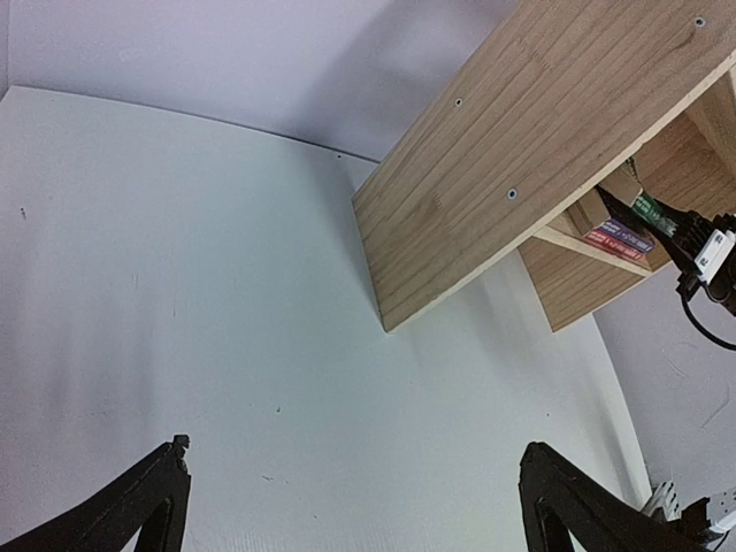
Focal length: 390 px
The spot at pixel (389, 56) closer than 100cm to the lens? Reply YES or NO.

YES.

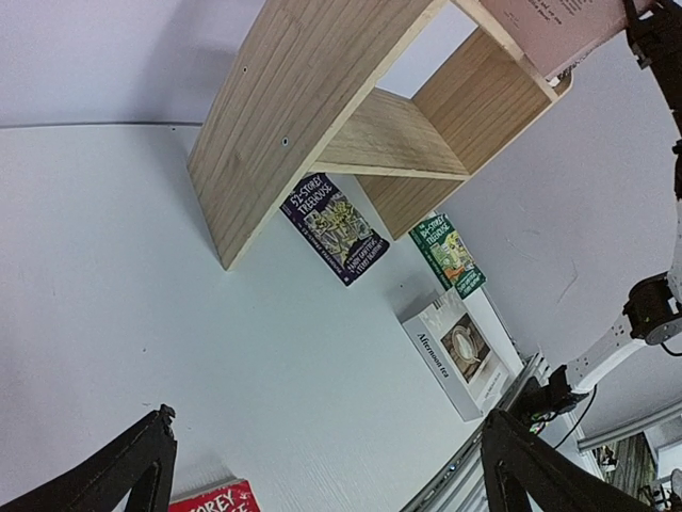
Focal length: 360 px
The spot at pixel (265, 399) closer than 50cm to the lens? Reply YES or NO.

YES.

